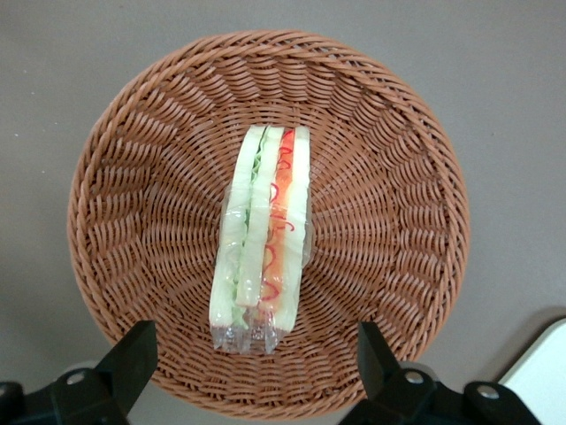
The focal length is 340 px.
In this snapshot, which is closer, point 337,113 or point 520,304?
point 337,113

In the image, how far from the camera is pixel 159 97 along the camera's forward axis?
0.239 m

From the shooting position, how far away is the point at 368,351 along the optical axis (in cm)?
12.7

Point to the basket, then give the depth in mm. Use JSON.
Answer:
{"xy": [398, 222], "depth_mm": 289}

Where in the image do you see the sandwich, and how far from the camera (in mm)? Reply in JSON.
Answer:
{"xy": [261, 240], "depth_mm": 194}

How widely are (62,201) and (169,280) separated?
11.8 centimetres

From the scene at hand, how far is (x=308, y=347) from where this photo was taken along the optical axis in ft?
1.008

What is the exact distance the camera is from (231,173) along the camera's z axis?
276mm

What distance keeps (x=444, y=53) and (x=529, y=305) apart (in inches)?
9.34

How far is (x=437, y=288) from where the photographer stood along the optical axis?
9.97 inches

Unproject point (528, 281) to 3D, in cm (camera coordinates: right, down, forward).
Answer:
(22.1, 5.8, 31.0)

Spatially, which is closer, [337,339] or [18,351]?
[337,339]

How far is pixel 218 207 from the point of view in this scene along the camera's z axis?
0.281 meters

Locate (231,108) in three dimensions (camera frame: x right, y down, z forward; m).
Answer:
(-0.043, -0.087, 0.274)

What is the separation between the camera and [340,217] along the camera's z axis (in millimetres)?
281

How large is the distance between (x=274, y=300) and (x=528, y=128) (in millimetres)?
262

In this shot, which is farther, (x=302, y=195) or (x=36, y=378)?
(x=36, y=378)

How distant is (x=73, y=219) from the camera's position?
0.249 metres

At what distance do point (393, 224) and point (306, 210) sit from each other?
10.6cm
